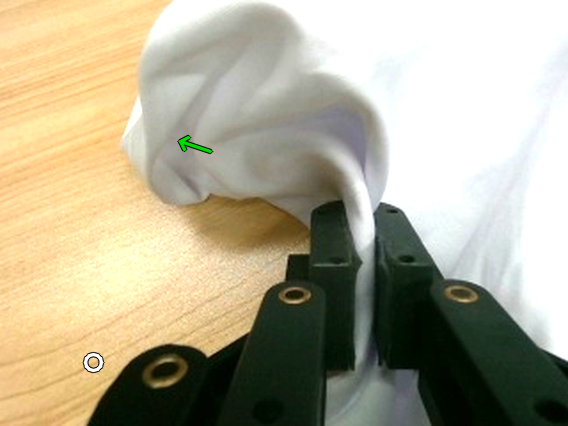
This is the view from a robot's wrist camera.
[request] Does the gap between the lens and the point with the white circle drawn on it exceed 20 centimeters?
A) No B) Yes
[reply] A) No
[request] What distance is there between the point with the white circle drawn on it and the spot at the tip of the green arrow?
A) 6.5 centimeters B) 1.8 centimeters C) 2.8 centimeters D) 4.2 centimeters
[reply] A) 6.5 centimeters
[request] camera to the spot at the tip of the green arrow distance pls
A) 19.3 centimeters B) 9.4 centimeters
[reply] B) 9.4 centimeters
